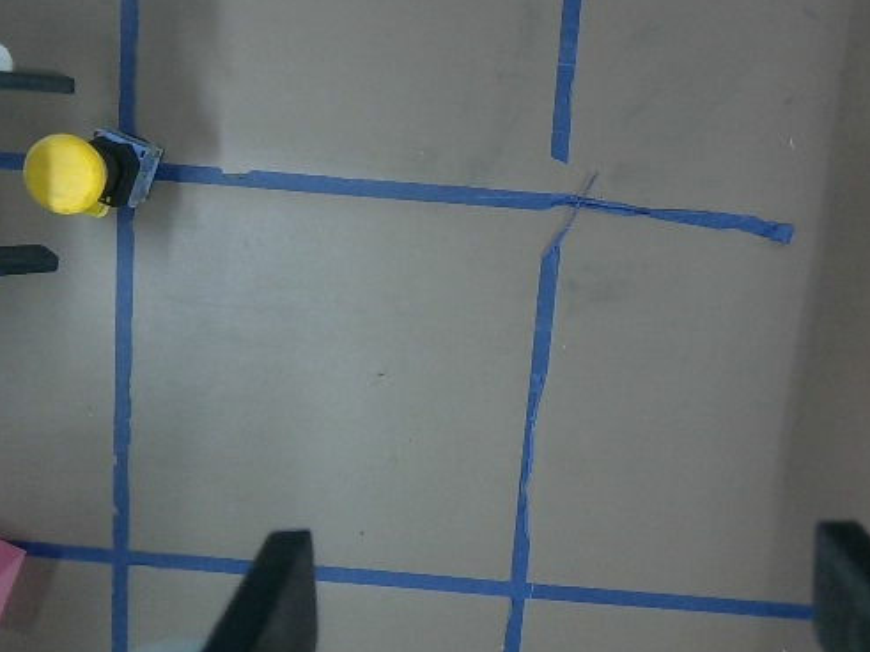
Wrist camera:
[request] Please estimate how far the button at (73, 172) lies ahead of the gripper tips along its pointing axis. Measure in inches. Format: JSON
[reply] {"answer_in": 9.1}
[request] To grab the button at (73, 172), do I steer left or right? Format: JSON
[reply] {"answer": "left"}
